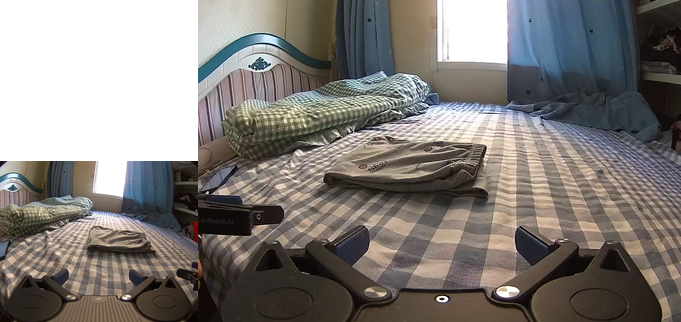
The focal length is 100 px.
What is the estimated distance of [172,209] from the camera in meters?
1.156

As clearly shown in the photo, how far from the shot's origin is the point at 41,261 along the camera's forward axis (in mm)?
236

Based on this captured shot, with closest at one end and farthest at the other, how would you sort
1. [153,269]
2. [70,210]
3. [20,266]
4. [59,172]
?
[20,266] < [153,269] < [70,210] < [59,172]

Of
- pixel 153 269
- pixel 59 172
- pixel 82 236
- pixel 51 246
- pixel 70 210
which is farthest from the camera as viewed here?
pixel 59 172

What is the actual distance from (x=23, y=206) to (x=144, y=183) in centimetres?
165.5

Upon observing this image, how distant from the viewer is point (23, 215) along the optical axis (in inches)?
12.43

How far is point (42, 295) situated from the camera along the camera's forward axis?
0.052m

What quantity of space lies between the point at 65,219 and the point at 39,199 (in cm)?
106.0

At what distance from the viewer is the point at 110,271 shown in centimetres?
23.3

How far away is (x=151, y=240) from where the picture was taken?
1.673 ft

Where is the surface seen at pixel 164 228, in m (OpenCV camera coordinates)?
(0.824, -0.179, 0.982)

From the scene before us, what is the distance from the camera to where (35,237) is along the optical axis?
14.68 inches

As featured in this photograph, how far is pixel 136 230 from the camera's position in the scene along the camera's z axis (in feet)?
2.102

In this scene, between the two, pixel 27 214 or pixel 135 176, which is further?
pixel 135 176

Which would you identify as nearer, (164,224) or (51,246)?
(51,246)

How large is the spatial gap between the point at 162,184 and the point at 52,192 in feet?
5.992

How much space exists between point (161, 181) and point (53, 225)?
175.4 centimetres

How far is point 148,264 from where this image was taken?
0.908 ft

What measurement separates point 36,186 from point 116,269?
1.615 m

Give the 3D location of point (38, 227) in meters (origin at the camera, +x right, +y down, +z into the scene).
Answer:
(-0.325, -0.079, 0.436)

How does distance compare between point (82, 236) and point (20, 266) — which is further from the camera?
point (82, 236)

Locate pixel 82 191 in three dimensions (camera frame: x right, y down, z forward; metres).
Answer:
(-0.263, -0.805, 1.340)

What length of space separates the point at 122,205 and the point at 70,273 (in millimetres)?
1383
